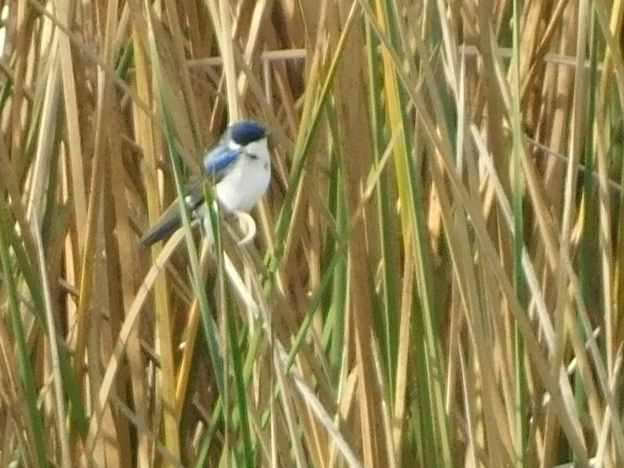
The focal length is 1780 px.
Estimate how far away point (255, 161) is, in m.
1.339
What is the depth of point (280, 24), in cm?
134.8
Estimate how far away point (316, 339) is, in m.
1.221
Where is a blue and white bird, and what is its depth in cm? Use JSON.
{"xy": [226, 177], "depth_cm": 143.2}
